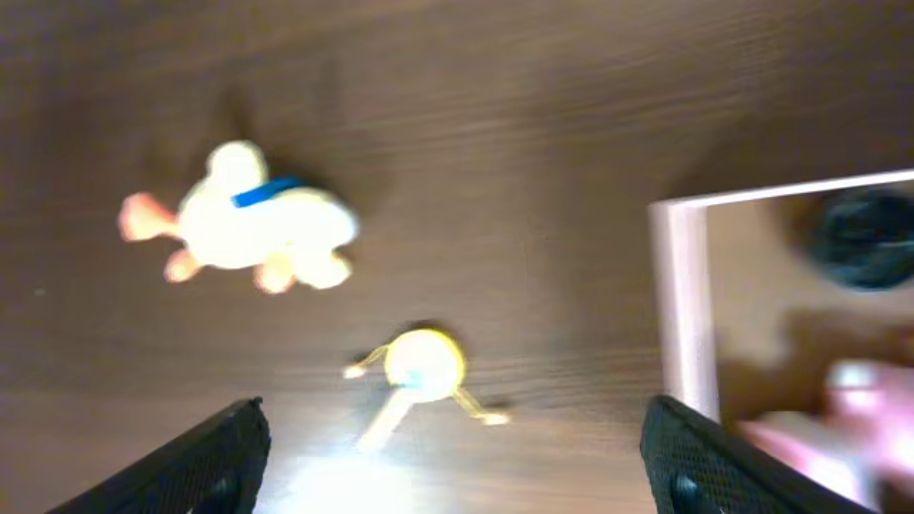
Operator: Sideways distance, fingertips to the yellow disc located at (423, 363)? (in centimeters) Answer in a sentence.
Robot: Measured left/right from the fingertips, the yellow disc located at (423, 363) sits 2.5 centimeters left.
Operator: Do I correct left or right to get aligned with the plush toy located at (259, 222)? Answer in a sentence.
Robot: Compared with the jaws, the plush toy located at (259, 222) is off to the left.
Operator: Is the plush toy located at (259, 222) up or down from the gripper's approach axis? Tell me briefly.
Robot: Move down.
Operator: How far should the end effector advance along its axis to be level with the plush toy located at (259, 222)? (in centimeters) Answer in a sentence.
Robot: The remaining forward travel before the fingers are even with the plush toy located at (259, 222) is 21.1 centimeters.
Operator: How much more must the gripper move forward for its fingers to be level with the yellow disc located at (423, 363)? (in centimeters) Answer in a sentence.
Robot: The yellow disc located at (423, 363) lies ahead of the gripper tips, along the gripper axis, by 18.8 centimeters.
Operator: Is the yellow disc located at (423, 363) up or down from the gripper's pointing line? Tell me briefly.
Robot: Shift down.
